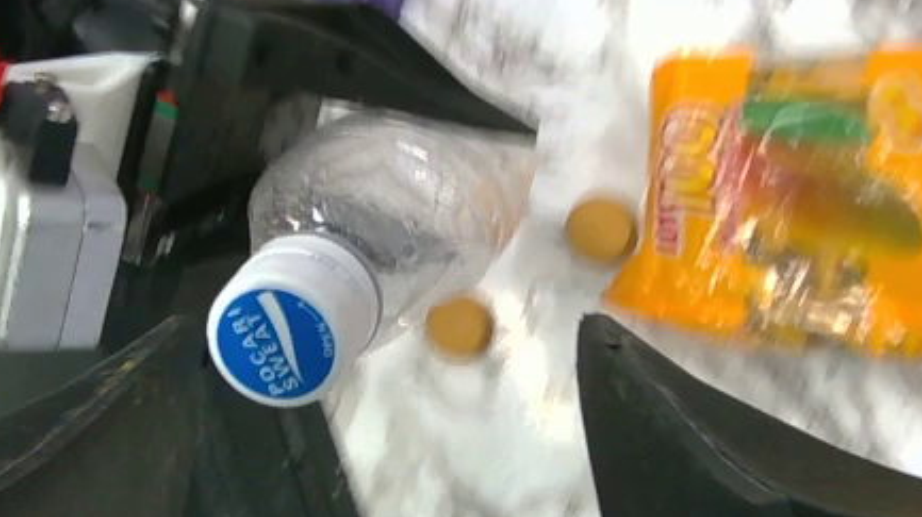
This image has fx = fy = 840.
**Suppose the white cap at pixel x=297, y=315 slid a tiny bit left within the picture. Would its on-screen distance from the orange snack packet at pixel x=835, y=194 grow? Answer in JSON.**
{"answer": "yes"}

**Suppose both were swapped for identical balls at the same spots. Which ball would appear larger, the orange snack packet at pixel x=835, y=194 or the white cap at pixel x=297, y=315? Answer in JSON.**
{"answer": "the white cap"}

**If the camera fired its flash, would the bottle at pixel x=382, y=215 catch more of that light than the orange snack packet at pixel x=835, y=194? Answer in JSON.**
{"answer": "yes"}

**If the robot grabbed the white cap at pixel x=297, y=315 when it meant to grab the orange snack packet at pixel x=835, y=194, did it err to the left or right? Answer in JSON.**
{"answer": "left"}

